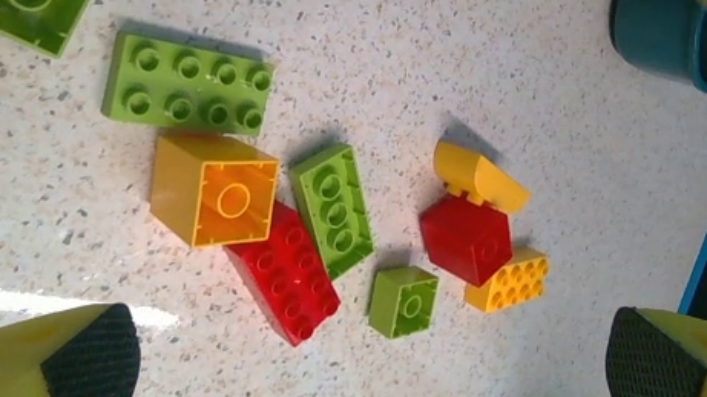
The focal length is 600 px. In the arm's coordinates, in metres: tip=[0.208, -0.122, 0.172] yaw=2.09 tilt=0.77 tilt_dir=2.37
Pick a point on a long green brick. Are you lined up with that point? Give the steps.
Long green brick: at (164, 83)
Going straight down, the gripper lands at: (60, 122)
Offset right in the image ≈ 0.034 m
Offset up in the image ≈ 0.011 m
Image right, in the arm's axes = (cos(yaw), sin(yaw)) = (cos(2.09), sin(2.09)) = (-0.496, 0.868)
Image up, in the arm's axes = (-sin(yaw), cos(yaw)) = (-0.868, -0.496)
Move = offset right × image right + offset up × image up = 0.034 × (-0.496, 0.868) + 0.011 × (-0.868, -0.496) = (-0.026, 0.024) m
Target = tip + move = (0.208, -0.122) + (-0.026, 0.024) = (0.182, -0.098) m
Distance to move = √((-0.026)² + 0.024²) = 0.035 m
Lined up (within 0.02 m)? 0.035 ≥ 0.02, so no
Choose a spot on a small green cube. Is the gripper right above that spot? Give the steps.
Small green cube: at (402, 302)
Going straight down, the gripper lands at: (60, 122)
Offset right in the image ≈ 0.152 m
Offset up in the image ≈ -0.129 m
Image right, in the arm's axes = (cos(yaw), sin(yaw)) = (cos(2.09), sin(2.09)) = (-0.496, 0.868)
Image up, in the arm's axes = (-sin(yaw), cos(yaw)) = (-0.868, -0.496)
Move = offset right × image right + offset up × image up = 0.152 × (-0.496, 0.868) + (-0.129) × (-0.868, -0.496) = (0.037, 0.196) m
Target = tip + move = (0.208, -0.122) + (0.037, 0.196) = (0.245, 0.074) m
Distance to move = √(0.037² + 0.196²) = 0.199 m
Lined up (within 0.02 m)? 0.199 ≥ 0.02, so no
